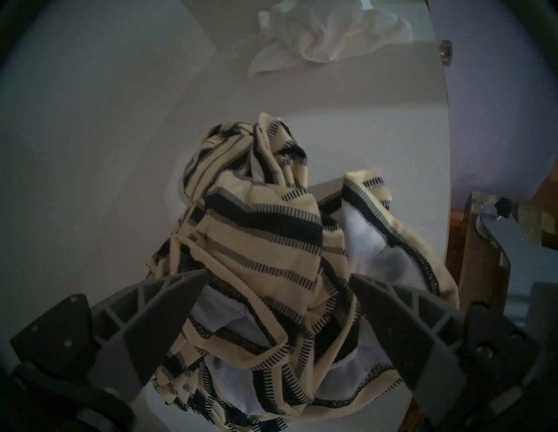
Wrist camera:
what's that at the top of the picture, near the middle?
a crumpled white cloth or tissue
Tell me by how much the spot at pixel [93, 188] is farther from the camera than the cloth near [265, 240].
Approx. 22.6 cm
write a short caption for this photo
a robot gripper reaches toward a crumpled striped cloth on a white surface.
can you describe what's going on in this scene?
a crumpled tan and black striped cloth lies on a white surface, with the two dark gripper fingers on either side of it. another piece of crumpled white fabric sits further back. off to the right there's a purplish wall or panel and some brown and grey items lower down, and the lighting is quite dim.
